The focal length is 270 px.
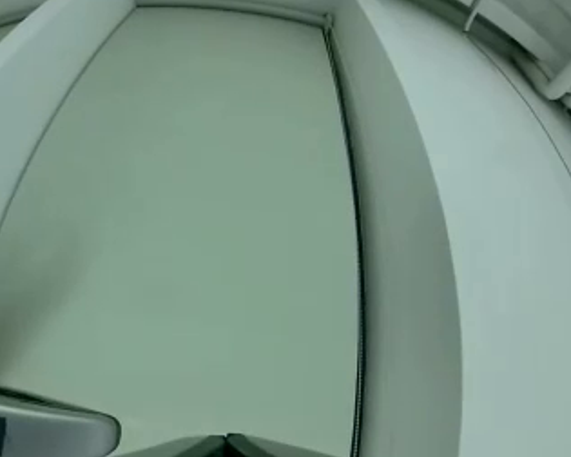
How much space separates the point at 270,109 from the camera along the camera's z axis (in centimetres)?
70.9

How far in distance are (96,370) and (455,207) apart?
0.608 m

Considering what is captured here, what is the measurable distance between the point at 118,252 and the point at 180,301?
142mm

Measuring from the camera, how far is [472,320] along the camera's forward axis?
1.028 feet

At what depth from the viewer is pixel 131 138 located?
1.792 feet

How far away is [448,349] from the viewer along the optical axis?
1.024 feet

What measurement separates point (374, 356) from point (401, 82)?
538mm

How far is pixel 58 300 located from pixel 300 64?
0.920 metres

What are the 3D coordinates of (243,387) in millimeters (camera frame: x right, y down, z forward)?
(-61, 250, 382)

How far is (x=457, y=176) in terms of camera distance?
0.442 meters

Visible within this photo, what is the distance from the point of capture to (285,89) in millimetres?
773

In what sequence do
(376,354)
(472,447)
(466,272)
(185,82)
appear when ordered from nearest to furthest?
(472,447) < (466,272) < (376,354) < (185,82)

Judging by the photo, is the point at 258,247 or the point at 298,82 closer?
the point at 258,247

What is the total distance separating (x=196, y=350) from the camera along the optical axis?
0.386 metres

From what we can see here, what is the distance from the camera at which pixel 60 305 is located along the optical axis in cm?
35.4

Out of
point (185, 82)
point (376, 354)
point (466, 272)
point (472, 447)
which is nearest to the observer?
point (472, 447)

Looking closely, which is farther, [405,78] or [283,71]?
[283,71]

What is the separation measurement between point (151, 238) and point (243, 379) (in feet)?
0.964

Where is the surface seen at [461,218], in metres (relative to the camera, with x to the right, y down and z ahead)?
(0.259, -0.025, 0.394)

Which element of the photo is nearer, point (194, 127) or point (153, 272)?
point (153, 272)

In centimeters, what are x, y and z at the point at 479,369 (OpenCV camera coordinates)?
(24.8, 15.4, 28.3)

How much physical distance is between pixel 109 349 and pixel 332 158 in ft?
2.027

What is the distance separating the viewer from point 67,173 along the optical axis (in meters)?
0.475
